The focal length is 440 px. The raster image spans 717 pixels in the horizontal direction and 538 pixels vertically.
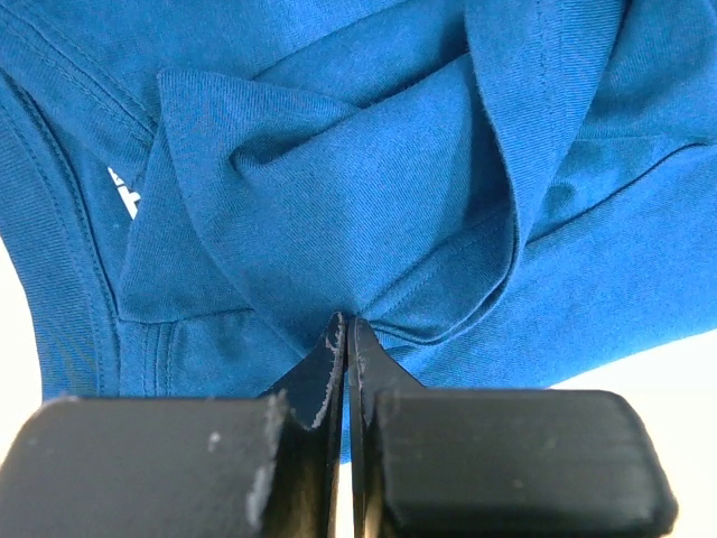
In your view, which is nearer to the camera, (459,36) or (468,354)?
(459,36)

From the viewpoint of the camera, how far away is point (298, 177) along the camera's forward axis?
0.115 metres

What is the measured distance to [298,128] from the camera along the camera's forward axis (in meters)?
0.117

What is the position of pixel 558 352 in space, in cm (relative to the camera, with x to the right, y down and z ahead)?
(7.3, 3.0, 16.1)

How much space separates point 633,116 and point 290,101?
4.09 inches

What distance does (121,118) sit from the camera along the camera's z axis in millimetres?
114

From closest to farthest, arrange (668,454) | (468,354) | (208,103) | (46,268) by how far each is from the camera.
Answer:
1. (668,454)
2. (208,103)
3. (46,268)
4. (468,354)

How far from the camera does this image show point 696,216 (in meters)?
0.160

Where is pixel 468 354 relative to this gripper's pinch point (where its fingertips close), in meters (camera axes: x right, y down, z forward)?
(0.042, 0.011, 0.008)

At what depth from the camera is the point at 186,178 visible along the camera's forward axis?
0.374ft

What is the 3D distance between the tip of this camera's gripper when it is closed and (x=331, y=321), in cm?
1.5

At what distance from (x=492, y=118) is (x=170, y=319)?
0.110m

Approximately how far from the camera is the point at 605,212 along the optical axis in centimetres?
15.6

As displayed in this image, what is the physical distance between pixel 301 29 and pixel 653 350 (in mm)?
190

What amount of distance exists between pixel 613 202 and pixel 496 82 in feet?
0.235

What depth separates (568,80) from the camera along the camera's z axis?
0.121m

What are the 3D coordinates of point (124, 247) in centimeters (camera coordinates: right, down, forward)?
(-7.0, -0.7, 13.1)

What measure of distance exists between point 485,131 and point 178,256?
9.5 cm

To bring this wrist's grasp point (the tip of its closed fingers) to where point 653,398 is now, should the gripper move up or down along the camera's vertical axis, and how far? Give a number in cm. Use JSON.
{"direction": "down", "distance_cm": 4.0}

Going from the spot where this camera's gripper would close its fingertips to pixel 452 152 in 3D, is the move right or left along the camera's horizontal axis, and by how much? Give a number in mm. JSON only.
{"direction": "right", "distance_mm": 30}

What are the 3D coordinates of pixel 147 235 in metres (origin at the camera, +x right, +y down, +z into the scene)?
(-0.059, -0.010, 0.121)

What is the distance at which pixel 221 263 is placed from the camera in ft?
0.410

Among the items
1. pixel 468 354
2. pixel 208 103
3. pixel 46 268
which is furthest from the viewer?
pixel 468 354

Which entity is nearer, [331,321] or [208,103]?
[208,103]

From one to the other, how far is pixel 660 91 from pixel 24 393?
222 millimetres

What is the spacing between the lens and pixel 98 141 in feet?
0.381

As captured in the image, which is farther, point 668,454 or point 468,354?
point 468,354
